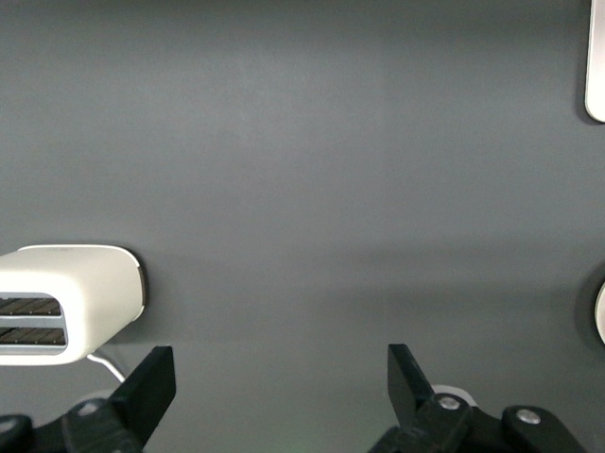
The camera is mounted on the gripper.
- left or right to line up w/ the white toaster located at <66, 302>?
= left
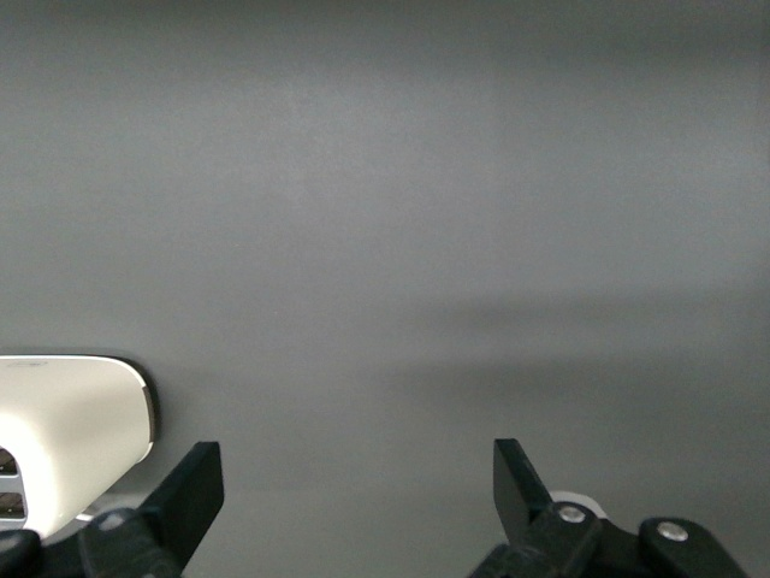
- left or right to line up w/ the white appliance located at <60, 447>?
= left
